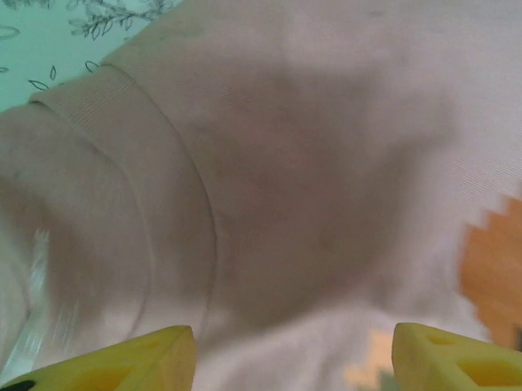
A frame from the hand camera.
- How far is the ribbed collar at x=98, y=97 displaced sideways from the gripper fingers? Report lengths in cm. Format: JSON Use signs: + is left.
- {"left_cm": 7.3}
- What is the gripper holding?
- nothing
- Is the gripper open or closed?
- The gripper is open.
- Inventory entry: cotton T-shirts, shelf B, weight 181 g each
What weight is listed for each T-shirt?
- Each T-shirt is listed at 181 g.
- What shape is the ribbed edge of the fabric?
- a curved band
